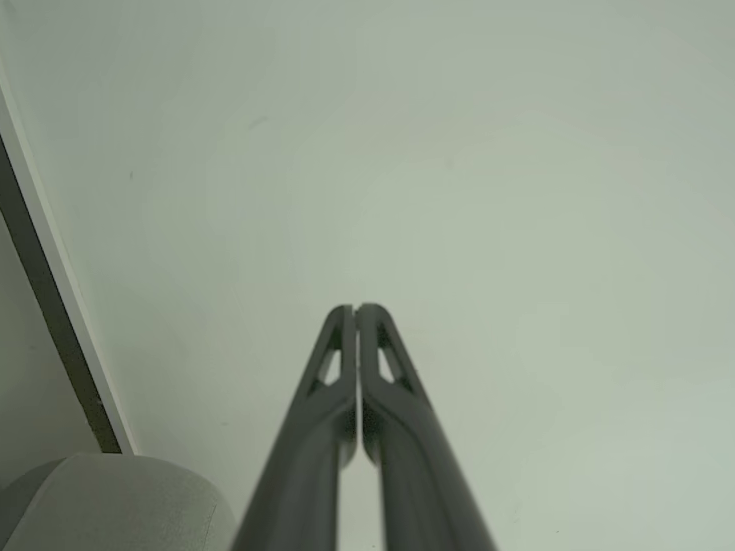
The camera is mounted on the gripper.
Straight-line distance, the surface at 562,122 to the surface at 305,335: 19 inches.
The estimated depth of the surface at 450,221 from the camera is 27 inches.
The distance from the camera to the surface at 395,292 comes out to 29 inches.
The scene depth at the surface at 562,122 is 24 inches.
Of the surface at 67,271 and the surface at 12,530, the camera is farther from the surface at 67,271.
